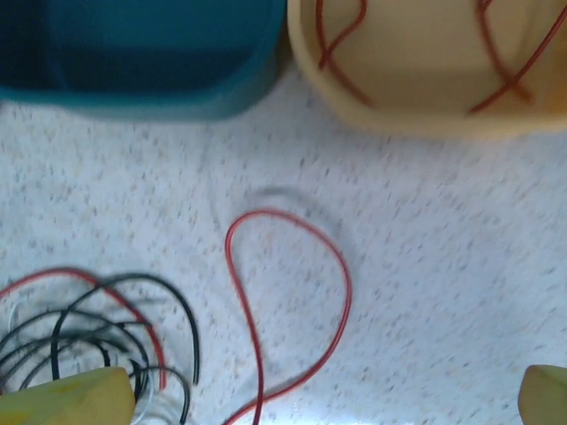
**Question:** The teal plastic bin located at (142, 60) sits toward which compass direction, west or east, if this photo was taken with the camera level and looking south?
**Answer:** east

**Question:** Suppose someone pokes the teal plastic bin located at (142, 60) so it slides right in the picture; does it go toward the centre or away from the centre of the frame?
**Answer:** toward the centre

